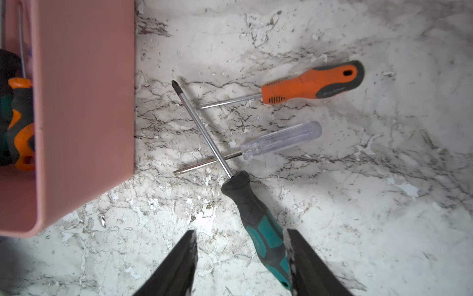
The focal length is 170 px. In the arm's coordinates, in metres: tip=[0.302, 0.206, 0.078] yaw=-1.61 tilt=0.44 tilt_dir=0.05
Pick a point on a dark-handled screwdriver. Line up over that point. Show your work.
Dark-handled screwdriver: at (263, 229)
Where the gripper would land: (240, 208)
Offset right in the picture ≈ 0.020 m
Offset up in the picture ≈ -0.015 m
Picture right, in the arm's axes = (cos(yaw), sin(yaw)) = (cos(-1.61), sin(-1.61)) = (-0.039, -0.999)
Picture up, in the arm's axes = (-sin(yaw), cos(yaw)) = (0.999, -0.039)
Move = offset right * picture right + offset up * picture up = 0.020 * (-0.039, -0.999) + (-0.015) * (0.999, -0.039) = (-0.016, -0.019) m
Goal = tip + move = (0.302, 0.206) + (-0.016, -0.019) = (0.286, 0.187) m
Length of the move = sqrt((-0.016)^2 + (-0.019)^2) = 0.025 m
Lined up to begin with (within 0.02 m)? 0.025 >= 0.02, so no
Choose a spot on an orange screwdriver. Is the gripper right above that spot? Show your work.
Orange screwdriver: at (324, 81)
Where the gripper would land: (240, 208)
Offset right in the picture ≈ 0.067 m
Offset up in the picture ≈ 0.099 m
Picture right, in the arm's axes = (cos(yaw), sin(yaw)) = (cos(-1.61), sin(-1.61)) = (-0.039, -0.999)
Picture up, in the arm's axes = (-sin(yaw), cos(yaw)) = (0.999, -0.039)
Move = offset right * picture right + offset up * picture up = 0.067 * (-0.039, -0.999) + 0.099 * (0.999, -0.039) = (0.096, -0.071) m
Goal = tip + move = (0.302, 0.206) + (0.096, -0.071) = (0.398, 0.135) m
Length of the move = sqrt(0.096^2 + (-0.071)^2) = 0.119 m
Lined up (within 0.02 m)? 0.119 >= 0.02, so no
